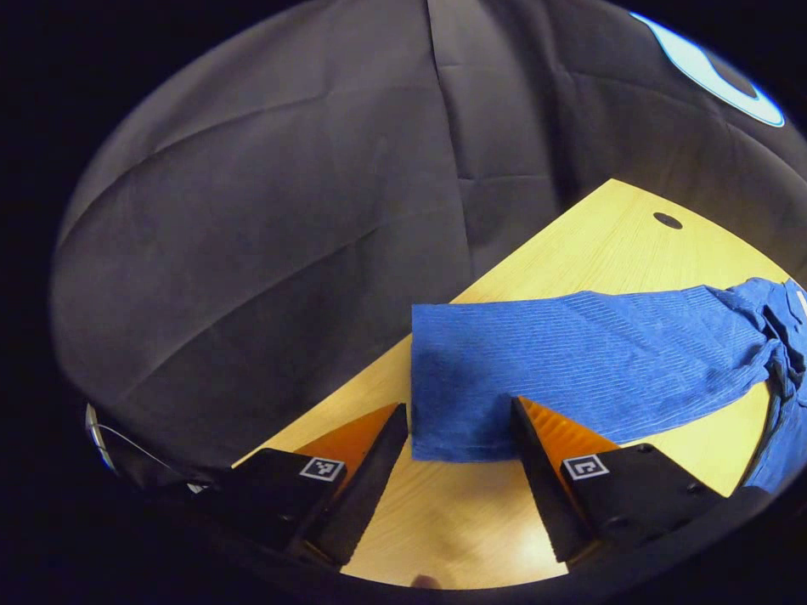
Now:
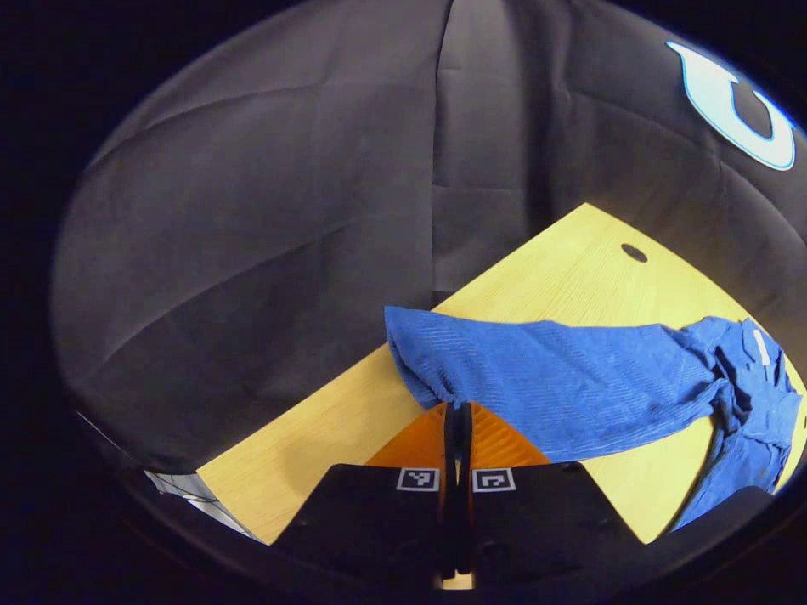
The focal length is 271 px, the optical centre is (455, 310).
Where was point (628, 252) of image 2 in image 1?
[661, 220]
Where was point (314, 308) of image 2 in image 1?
[358, 310]
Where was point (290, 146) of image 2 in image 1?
[309, 156]
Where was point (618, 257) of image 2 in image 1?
[652, 226]
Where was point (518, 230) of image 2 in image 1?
[550, 213]
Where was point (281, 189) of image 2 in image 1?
[309, 197]
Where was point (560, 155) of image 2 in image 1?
[575, 134]
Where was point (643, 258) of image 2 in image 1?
[678, 225]
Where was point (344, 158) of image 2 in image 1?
[365, 162]
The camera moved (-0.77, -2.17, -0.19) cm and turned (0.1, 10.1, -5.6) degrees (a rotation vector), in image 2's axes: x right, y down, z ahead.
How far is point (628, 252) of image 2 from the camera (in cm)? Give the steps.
In image 1: (661, 220)
Lens distortion: too large to triangulate
Depth by eye: about 39.6 cm
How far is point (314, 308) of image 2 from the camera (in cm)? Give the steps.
In image 1: (358, 310)
Lens distortion: too large to triangulate
Depth by eye: about 52.7 cm
